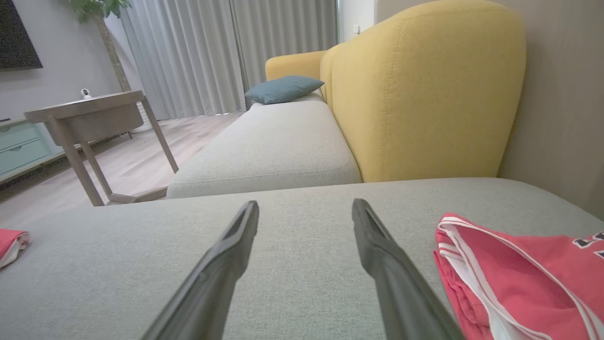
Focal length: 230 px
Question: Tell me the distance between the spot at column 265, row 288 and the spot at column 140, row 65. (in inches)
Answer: 173.1 in

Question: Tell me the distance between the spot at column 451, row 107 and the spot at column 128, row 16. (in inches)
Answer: 172.4 in

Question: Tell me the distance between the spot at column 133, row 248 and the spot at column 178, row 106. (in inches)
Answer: 158.9 in

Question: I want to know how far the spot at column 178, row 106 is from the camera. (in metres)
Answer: 3.690 m

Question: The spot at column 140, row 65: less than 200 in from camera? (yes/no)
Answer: Yes

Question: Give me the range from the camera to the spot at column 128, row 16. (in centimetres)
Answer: 307.9 cm

